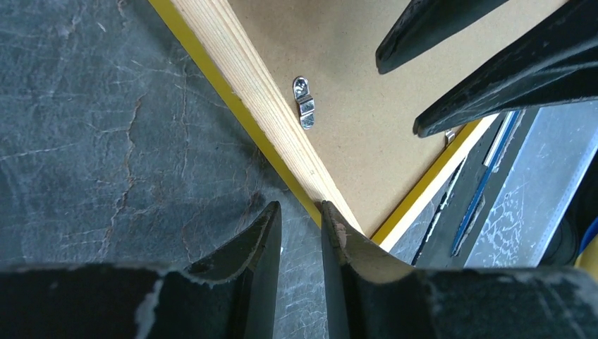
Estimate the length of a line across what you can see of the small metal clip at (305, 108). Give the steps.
Real size ~ 2.3 cm
Edges: (299, 76), (310, 127)
Size in pixels = sqrt((310 - 299)**2 + (127 - 76)**2) = 52 px
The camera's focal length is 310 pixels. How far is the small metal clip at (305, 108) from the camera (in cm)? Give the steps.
Depth = focal length * real size / size in pixels = 310 * 2.3 / 52 = 13.7 cm
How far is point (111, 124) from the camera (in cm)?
10.2
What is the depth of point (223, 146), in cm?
12.9
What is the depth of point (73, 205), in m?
0.103
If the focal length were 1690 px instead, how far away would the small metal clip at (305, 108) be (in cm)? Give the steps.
Depth = focal length * real size / size in pixels = 1690 * 2.3 / 52 = 74.7 cm
